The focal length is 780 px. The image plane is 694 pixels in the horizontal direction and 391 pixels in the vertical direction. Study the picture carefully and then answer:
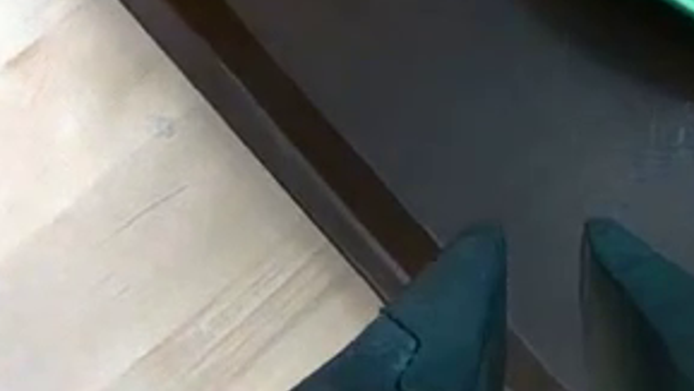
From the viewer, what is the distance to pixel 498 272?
90mm

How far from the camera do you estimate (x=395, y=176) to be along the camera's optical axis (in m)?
0.24

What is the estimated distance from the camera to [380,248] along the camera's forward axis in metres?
0.22

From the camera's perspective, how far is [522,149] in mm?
235

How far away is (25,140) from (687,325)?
216 mm

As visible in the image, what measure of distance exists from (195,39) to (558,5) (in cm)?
11.0

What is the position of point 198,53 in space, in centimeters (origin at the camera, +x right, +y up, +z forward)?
(-4.0, 4.0, 22.3)

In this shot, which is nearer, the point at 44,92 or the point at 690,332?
the point at 690,332

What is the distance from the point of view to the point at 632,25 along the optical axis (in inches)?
9.24

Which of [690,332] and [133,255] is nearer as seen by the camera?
[690,332]

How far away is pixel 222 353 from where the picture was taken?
0.781 feet

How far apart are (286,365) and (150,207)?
61 mm

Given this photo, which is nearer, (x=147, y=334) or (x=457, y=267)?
(x=457, y=267)

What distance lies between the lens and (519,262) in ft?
0.76

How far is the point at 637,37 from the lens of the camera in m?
0.23

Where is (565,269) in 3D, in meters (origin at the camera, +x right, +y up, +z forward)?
(0.066, -0.023, 0.231)

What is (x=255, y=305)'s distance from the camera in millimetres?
238

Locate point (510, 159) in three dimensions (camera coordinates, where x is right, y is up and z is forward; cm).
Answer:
(5.0, 1.1, 23.5)

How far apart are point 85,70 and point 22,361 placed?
8.4 cm

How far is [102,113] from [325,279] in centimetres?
8.2

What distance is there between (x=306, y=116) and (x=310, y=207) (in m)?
0.03
